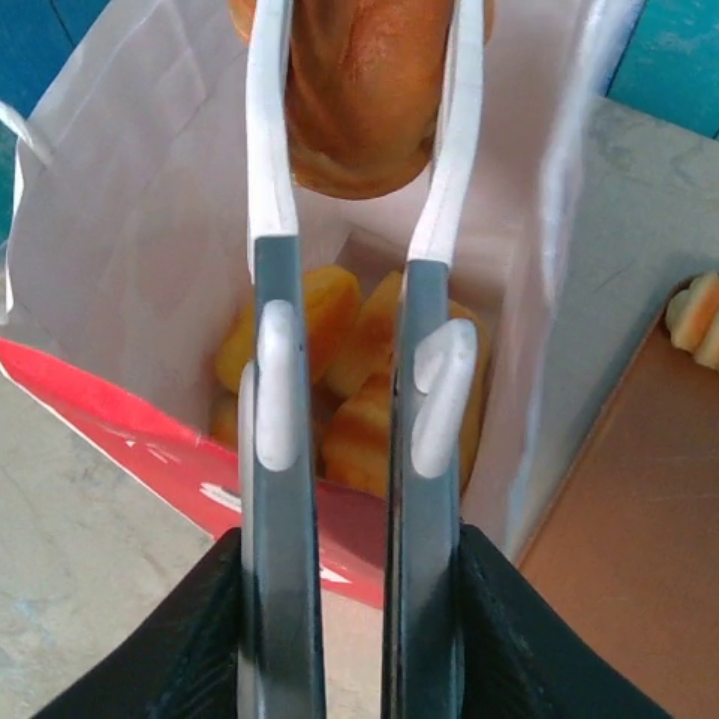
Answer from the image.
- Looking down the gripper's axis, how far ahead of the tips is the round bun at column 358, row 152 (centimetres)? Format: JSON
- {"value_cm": 5}
